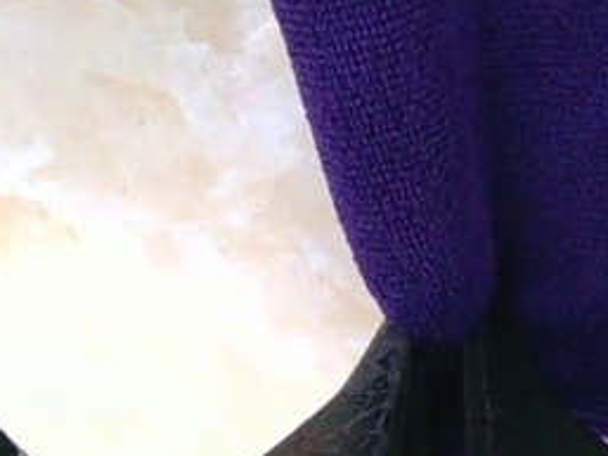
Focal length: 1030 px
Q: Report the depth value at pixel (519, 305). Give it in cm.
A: 13.5
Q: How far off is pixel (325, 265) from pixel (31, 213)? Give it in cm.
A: 4.7
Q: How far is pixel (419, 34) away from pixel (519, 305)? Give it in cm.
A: 4.0
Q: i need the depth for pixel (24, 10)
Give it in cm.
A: 15.5
